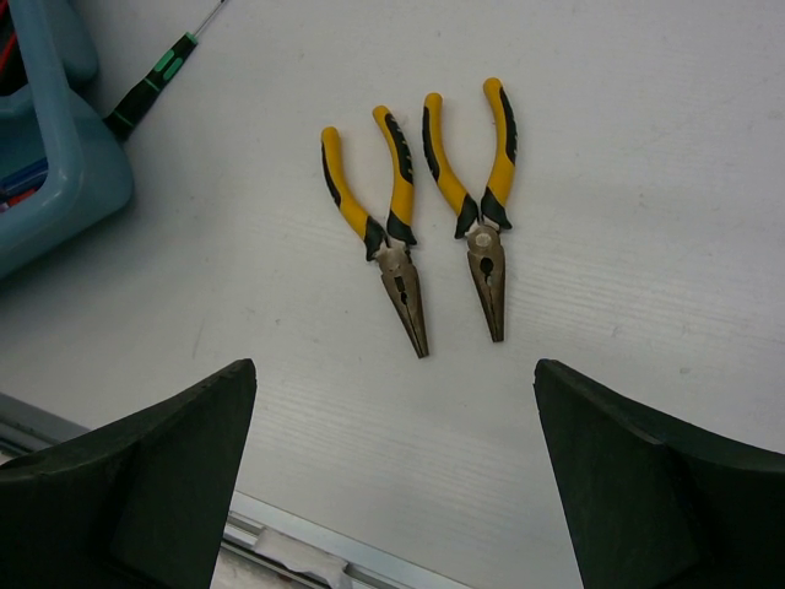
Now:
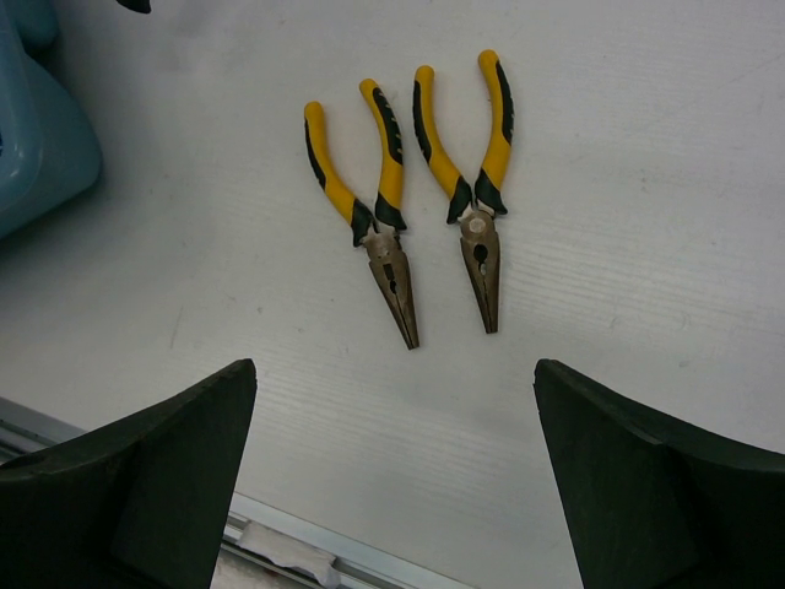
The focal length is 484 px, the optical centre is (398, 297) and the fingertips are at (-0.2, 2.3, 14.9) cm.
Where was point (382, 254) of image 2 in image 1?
[394, 267]
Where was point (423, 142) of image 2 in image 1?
[432, 163]
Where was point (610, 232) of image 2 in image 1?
[610, 245]
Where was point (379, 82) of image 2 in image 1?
[391, 109]
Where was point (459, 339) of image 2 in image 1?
[467, 348]
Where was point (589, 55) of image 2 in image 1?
[587, 81]
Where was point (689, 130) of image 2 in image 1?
[684, 149]
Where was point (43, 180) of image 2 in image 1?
[82, 201]
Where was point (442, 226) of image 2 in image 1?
[450, 241]
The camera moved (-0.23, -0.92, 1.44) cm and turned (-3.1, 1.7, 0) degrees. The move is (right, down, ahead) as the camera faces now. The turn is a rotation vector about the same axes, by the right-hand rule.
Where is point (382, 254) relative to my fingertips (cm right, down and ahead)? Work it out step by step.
Same point in image 1: (394, 267)
Lens distortion: small
Corrected for the turn = (394, 267) rotated by (3.1, -1.7, 0) degrees = (380, 241)
Parallax in y = 241 − 254 = -13 px
Pixels from centre = 241 − 297 = -56 px
Depth = (focal length × move down − pixels from centre × move ahead) ÷ parallax = (484 × (-0.92) − (-56) × 1.44) ÷ (-13) = (-445.28 − (-80.64)) ÷ (-13) = -364.64 ÷ (-13) = 28.0 cm
Right of the camera = (x − centre x) × depth ÷ focal length = (382 − 398) × 28.0 ÷ 484 = -0.9 cm
Down from the camera = (y − centre y) × depth ÷ focal length = (254 − 297) × 28.0 ÷ 484 = -2.5 cm
From the fingertips = (right, down, depth) − fingertips = (-0.9, -2.5, 28.0) − (-0.2, 2.3, 14.9) = (-0.7, -4.8, 13.1) cm
Would closing now pinch that exact spot? no
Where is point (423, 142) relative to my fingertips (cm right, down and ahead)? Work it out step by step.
Same point in image 1: (432, 163)
Lens distortion: small
Corrected for the turn = (432, 163) rotated by (3.1, -1.7, 0) degrees = (418, 135)
Parallax in y = 135 − 142 = -7 px, too small to triangulate
Estimated depth ≈ 28.0 cm
Right of the camera = (x − centre x) × depth ÷ focal length = (423 − 398) × 28.0 ÷ 484 = 1.4 cm
Down from the camera = (y − centre y) × depth ÷ focal length = (142 − 297) × 28.0 ÷ 484 = -9.0 cm
From the fingertips = (right, down, depth) − fingertips = (1.4, -9.0, 28.0) − (-0.2, 2.3, 14.9) = (1.6, -11.3, 13.1) cm
Would closing now pinch that exact spot? no
